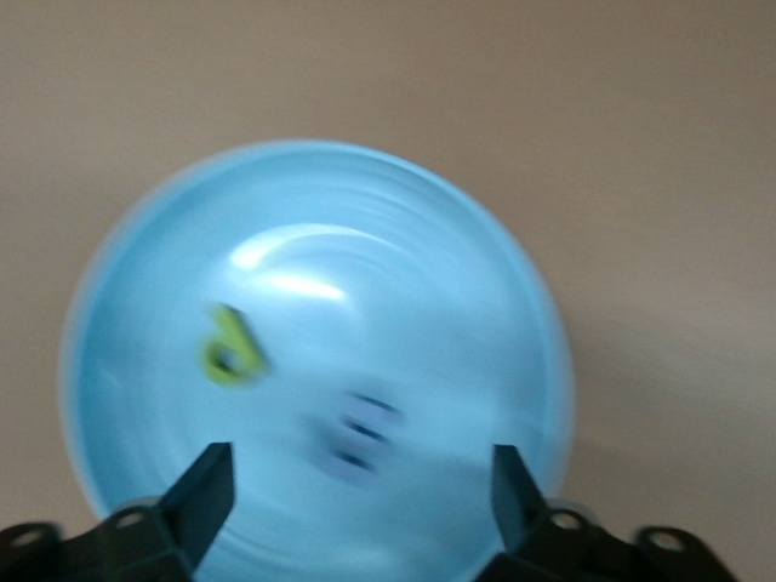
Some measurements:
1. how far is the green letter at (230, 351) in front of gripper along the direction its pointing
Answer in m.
0.043 m forward.
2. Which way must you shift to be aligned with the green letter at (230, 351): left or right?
It's left for the green letter at (230, 351).
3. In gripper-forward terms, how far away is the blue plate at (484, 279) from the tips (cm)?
3.4 cm in the pointing direction.
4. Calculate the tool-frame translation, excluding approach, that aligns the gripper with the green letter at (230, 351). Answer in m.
Move 0.060 m to the left and 0.035 m up.
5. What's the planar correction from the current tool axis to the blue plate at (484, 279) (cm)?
The sideways and vertical offset from the gripper's axis to the blue plate at (484, 279) is 4.8 cm to the right and 6.6 cm up.
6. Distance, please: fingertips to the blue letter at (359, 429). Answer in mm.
About 40 mm from the blue letter at (359, 429).
